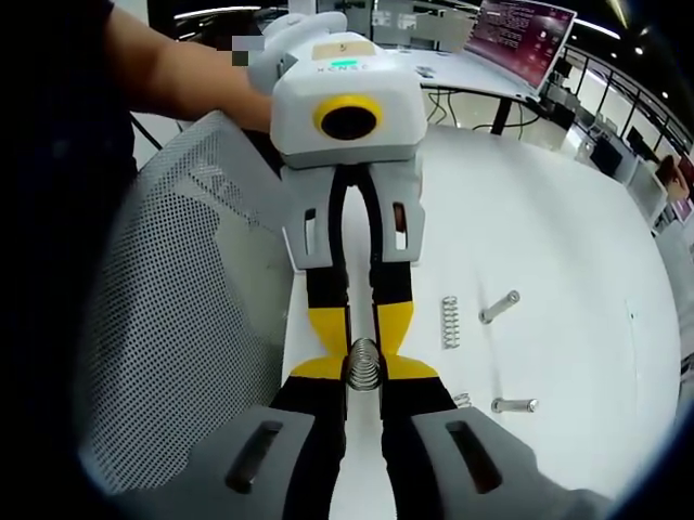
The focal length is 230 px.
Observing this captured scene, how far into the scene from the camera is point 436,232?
0.27 metres

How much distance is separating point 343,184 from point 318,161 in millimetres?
31

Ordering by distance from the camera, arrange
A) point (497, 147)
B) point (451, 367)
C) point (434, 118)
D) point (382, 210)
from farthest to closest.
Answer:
1. point (434, 118)
2. point (497, 147)
3. point (451, 367)
4. point (382, 210)

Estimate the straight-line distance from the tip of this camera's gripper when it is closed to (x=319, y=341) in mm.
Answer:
90

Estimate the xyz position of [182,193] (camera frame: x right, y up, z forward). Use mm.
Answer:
(-148, 53, 150)

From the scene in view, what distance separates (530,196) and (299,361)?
1.422 feet

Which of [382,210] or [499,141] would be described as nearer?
[382,210]

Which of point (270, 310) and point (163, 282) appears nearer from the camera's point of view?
point (163, 282)

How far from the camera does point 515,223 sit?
10.91 inches

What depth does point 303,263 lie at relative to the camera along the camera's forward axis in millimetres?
125

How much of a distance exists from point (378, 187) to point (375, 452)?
8.22 inches

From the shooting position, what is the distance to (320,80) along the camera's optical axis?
6.2 cm

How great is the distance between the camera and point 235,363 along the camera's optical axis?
0.594ft

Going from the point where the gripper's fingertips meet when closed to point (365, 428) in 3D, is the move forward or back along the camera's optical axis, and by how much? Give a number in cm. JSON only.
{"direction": "forward", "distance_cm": 3.1}

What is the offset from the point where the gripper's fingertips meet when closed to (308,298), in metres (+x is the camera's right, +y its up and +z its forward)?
(-0.030, 0.038, -0.001)

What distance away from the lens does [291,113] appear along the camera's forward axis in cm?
7.4

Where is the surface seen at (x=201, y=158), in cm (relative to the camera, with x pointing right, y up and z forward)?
(-14.3, 8.9, 16.3)

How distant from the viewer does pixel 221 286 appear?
0.19m

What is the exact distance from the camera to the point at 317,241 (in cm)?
12.6

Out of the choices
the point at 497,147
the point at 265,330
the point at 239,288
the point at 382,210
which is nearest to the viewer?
the point at 382,210

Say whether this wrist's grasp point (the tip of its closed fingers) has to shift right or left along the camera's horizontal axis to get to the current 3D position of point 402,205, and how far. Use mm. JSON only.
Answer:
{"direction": "right", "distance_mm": 22}

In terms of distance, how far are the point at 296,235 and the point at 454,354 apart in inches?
6.98

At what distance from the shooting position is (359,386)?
100mm

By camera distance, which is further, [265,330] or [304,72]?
[265,330]

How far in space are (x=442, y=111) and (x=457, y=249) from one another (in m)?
0.73

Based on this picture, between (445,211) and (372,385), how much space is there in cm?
25.1

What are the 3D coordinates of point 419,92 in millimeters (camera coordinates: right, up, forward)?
(24, 62, 69)
